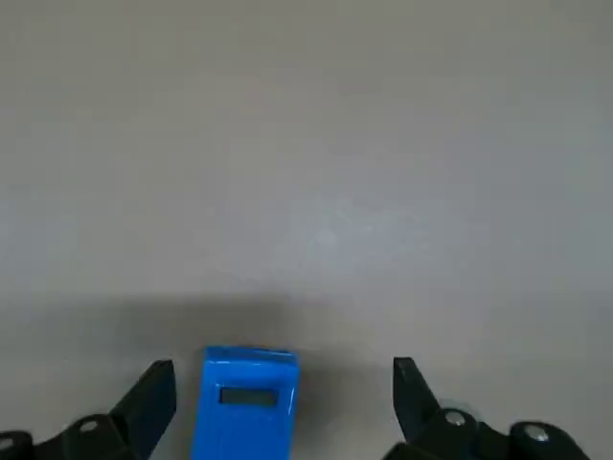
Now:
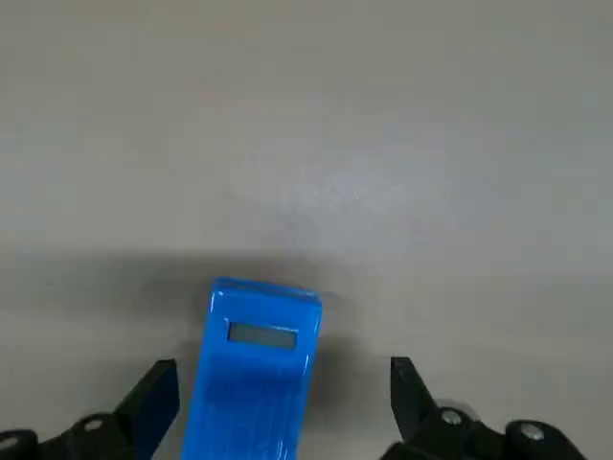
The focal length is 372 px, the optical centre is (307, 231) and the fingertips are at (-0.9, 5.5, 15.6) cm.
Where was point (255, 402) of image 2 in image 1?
[242, 448]
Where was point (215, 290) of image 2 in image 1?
[207, 360]
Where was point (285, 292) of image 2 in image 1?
[267, 356]
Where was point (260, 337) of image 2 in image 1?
[247, 396]
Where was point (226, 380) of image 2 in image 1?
[218, 433]
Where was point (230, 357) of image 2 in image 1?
[221, 416]
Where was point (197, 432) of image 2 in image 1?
out of view
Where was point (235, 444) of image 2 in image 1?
out of view
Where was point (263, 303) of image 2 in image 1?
[248, 368]
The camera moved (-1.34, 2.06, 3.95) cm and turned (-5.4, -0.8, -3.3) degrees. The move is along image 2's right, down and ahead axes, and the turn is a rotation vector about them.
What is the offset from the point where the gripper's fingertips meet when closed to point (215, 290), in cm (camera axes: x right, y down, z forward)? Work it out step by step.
Match in image 1: (207, 360)
Lens distortion: small
Corrected for the turn = (207, 360) rotated by (5.4, 0.8, 3.3) degrees = (209, 316)
Shift in y = 316 - 290 = 26 px
Pixels from centre = 316 - 231 = 85 px
Depth = (focal length * move down - pixels from centre * move ahead) / shift = (372 * 2.06 - 85 * 3.95) / 26 = (766.32 - 335.75) / 26 = 430.57 / 26 = 16.6 cm
Right of the camera = (x - centre x) * depth / focal length = (215 - 307) * 16.6 / 372 = -4.1 cm
Down from the camera = (y - centre y) * depth / focal length = (290 - 231) * 16.6 / 372 = 2.6 cm
Offset = (right, down, depth) - fingertips = (-4.1, 2.6, 16.6) - (-0.9, 5.5, 15.6) = (-3.2, -2.9, 1.0) cm
Between the fingers? no
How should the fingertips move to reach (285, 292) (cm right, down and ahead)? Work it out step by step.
Match in image 1: (267, 356)
Lens distortion: small
Corrected for the turn = (267, 356) rotated by (5.4, 0.8, 3.3) degrees = (267, 316)
Shift in y = 316 - 292 = 24 px
Pixels from centre = 316 - 231 = 85 px
Depth = (focal length * move down - pixels from centre * move ahead) / shift = (372 * 2.06 - 85 * 3.95) / 24 = (766.32 - 335.75) / 24 = 430.57 / 24 = 17.9 cm
Right of the camera = (x - centre x) * depth / focal length = (285 - 307) * 17.9 / 372 = -1.1 cm
Down from the camera = (y - centre y) * depth / focal length = (292 - 231) * 17.9 / 372 = 2.9 cm
Offset = (right, down, depth) - fingertips = (-1.1, 2.9, 17.9) - (-0.9, 5.5, 15.6) = (-0.2, -2.6, 2.3) cm
Between the fingers? no
